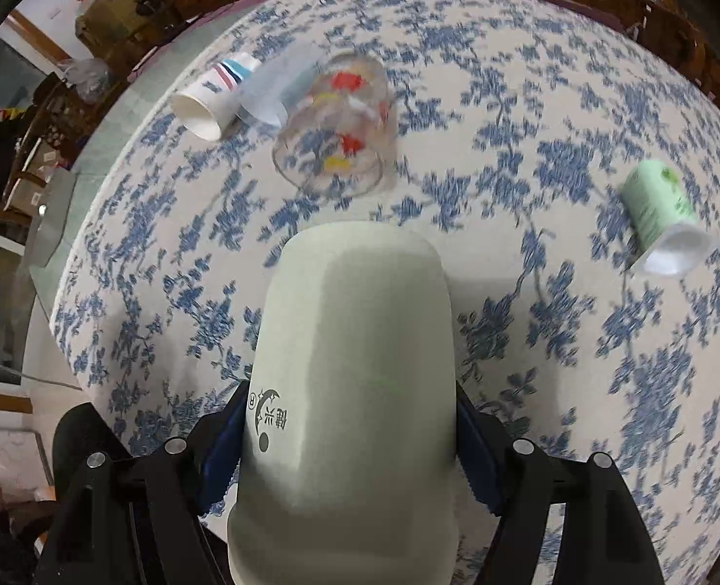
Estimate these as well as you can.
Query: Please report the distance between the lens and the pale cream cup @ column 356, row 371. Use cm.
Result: It's about 8 centimeters away.
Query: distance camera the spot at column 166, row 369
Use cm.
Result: Maybe 19 centimeters.
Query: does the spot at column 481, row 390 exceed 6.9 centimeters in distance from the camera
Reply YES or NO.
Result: YES.
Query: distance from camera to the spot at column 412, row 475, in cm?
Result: Approximately 7 centimeters.
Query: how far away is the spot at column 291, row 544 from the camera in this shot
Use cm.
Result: Approximately 6 centimeters.
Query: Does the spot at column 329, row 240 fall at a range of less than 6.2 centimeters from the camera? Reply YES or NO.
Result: NO.
